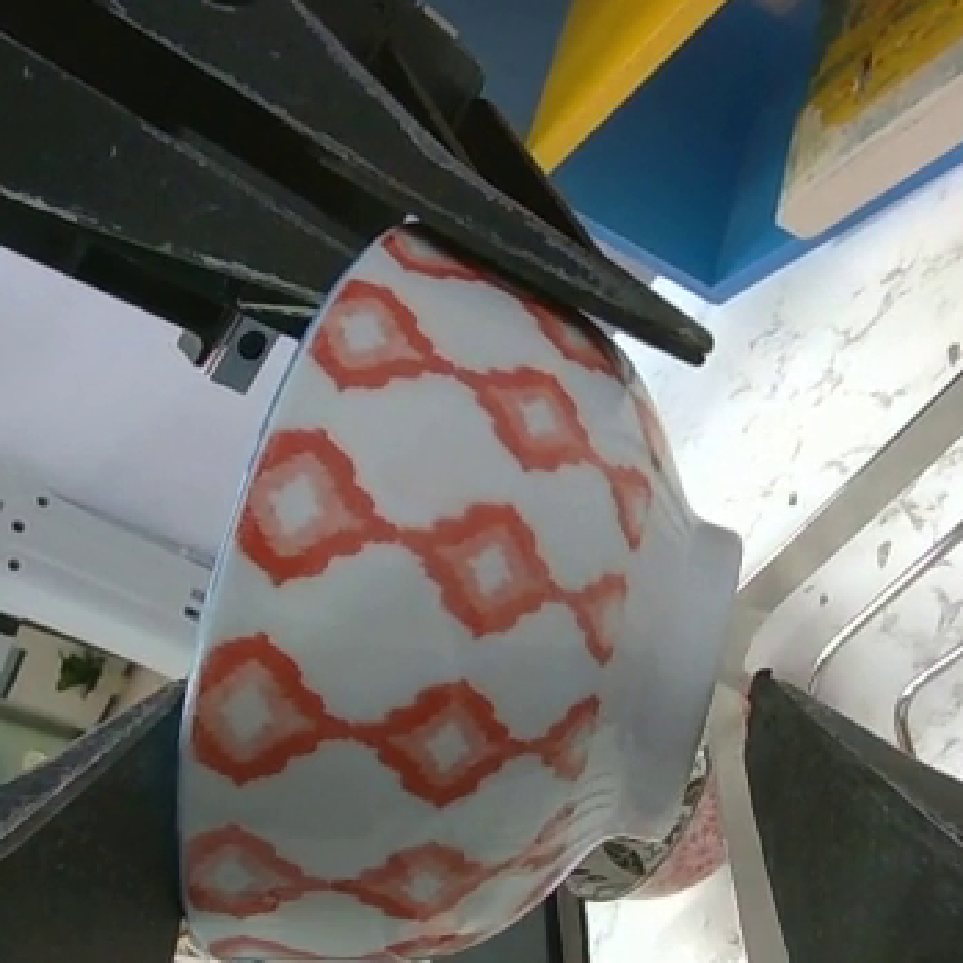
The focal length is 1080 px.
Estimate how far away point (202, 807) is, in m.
0.122
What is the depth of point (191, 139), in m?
0.145
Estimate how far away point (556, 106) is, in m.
0.544
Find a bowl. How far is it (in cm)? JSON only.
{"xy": [437, 699], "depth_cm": 12.2}
